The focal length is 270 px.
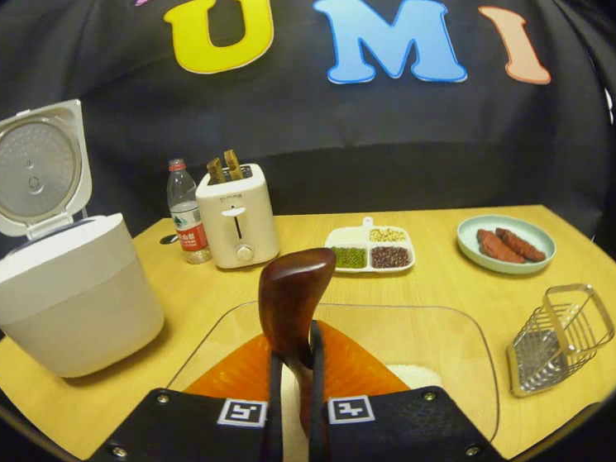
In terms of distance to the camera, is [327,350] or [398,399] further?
[327,350]

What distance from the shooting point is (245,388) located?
82 millimetres

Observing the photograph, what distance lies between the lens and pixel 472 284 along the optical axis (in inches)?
13.93

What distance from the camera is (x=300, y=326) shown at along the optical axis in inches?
3.95

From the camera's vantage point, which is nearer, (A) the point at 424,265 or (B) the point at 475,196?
(A) the point at 424,265

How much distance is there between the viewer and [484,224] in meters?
0.490

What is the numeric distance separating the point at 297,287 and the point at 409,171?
2.045 feet

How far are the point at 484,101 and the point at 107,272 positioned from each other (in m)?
0.853

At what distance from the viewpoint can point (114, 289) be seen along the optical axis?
0.728 ft

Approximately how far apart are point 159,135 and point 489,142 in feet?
3.048

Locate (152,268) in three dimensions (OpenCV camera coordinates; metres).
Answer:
(-0.345, 0.100, 0.512)

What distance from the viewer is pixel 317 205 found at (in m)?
0.698

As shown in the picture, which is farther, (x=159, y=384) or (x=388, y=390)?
(x=159, y=384)

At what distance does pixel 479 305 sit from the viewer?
309 mm

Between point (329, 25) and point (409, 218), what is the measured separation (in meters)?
0.602

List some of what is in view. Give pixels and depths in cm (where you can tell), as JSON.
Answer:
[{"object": "open rice cooker", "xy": [69, 298]}, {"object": "clear rice tray", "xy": [466, 344]}, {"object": "wooden spoon", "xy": [293, 298], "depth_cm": 9.1}]

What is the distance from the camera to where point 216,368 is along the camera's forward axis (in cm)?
9.4

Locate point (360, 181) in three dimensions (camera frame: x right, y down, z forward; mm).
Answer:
(134, -142, 652)
